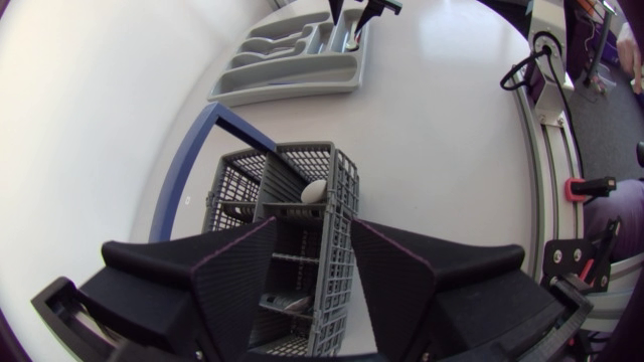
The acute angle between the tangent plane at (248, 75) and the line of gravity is 7°.
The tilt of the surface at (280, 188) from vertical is 2°.
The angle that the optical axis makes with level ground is 59°.
